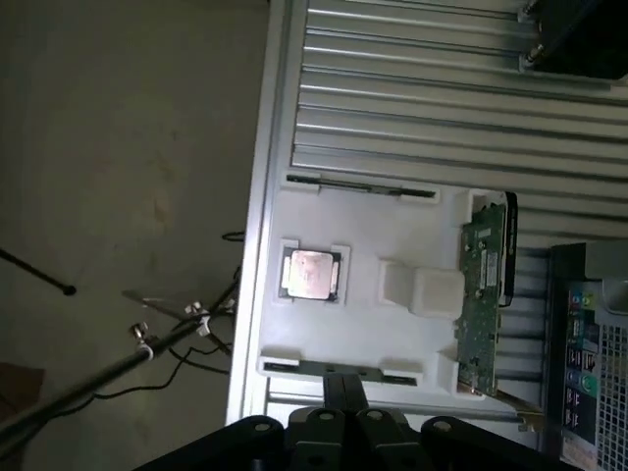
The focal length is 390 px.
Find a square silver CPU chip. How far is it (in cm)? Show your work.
Pixel: (310, 272)
Edges: (282, 272), (338, 278)
Apparent size = √((338 − 282)² + (278 − 272)²) = 56 px
True size ≈ 5.1 cm
Depth = focal length × true size ÷ apparent size = 390 × 5.1 ÷ 56 = 35.5 cm
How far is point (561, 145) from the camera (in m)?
0.383
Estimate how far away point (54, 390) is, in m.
1.200
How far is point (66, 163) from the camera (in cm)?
126.1
